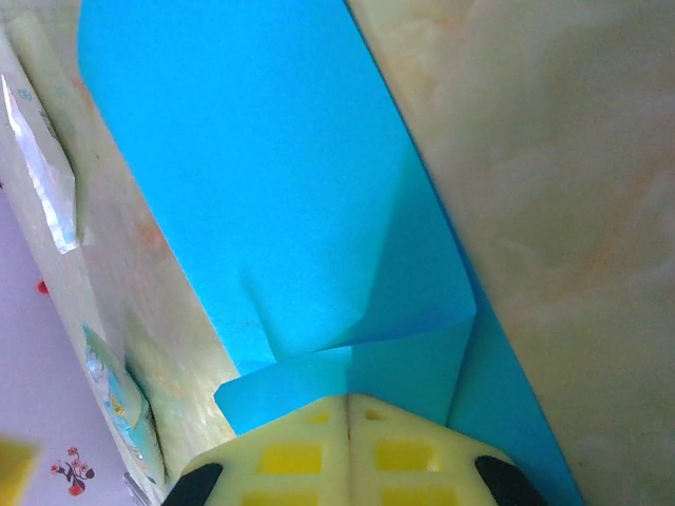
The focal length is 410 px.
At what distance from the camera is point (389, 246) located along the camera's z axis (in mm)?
70

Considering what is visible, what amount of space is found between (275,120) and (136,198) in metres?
0.102

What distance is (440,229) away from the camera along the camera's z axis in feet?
0.200

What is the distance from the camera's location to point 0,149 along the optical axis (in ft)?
1.354

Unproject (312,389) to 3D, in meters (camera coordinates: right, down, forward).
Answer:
(-0.007, 0.034, 0.104)

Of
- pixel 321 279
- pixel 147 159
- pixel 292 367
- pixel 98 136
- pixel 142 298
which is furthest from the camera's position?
pixel 142 298

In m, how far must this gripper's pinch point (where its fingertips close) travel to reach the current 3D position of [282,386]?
0.030

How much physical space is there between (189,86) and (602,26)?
3.44 inches

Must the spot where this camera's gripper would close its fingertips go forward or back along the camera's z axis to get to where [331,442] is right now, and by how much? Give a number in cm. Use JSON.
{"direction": "back", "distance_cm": 2.3}

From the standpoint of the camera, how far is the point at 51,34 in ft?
0.550

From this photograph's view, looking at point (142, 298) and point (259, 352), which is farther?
point (142, 298)

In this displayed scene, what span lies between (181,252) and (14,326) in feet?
2.030

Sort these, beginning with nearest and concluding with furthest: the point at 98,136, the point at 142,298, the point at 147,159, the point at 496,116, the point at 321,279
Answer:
the point at 496,116 → the point at 321,279 → the point at 147,159 → the point at 98,136 → the point at 142,298

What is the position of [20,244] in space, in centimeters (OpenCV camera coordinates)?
(-47.8, -1.4, 60.6)

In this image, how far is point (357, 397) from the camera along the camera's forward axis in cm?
8.7

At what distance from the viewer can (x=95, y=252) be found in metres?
0.246

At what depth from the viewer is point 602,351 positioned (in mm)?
50

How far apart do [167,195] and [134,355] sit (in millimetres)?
172

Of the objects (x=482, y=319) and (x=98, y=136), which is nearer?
(x=482, y=319)

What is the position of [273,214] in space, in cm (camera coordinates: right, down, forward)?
(-1.5, -0.9, 9.2)

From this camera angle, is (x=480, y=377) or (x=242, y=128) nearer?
(x=480, y=377)

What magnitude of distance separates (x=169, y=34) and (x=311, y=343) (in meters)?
0.081

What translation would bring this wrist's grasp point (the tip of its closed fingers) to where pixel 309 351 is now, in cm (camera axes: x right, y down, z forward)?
(-0.9, -1.2, 0.8)

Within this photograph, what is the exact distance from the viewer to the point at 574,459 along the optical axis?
5.8 cm

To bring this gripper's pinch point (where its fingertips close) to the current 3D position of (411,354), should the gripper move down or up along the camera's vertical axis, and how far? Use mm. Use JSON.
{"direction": "up", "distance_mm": 18}

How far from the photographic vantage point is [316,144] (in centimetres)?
7.4

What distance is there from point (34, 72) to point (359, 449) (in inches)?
9.71
